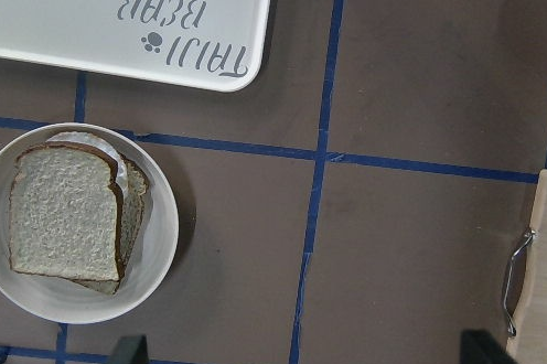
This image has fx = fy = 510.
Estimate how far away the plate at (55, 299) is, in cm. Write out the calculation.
True size ≈ 19.7 cm
Opposite edges: (74, 124), (74, 323)
Size in the image = 323 - 124 = 199 px
Depth = focal length · true size / size in the image = 510 · 19.7 / 199 = 50.5 cm
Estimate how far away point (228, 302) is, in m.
0.533
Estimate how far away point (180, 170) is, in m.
0.517
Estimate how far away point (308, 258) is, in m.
0.529
